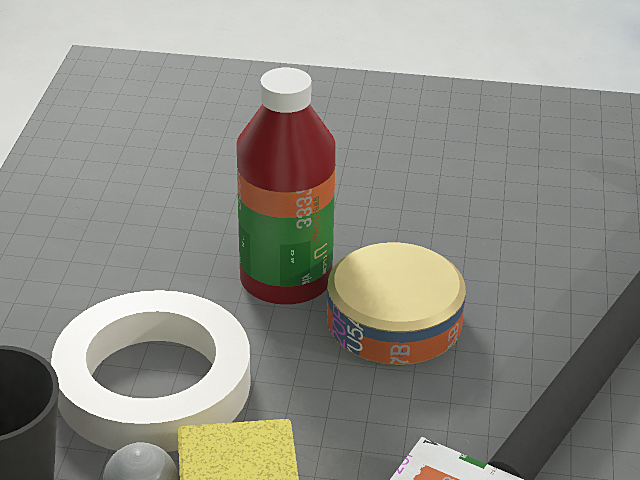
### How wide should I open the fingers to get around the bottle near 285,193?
5.9 cm.

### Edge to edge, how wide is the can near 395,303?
8.3 cm.

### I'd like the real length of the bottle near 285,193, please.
15.4 cm.

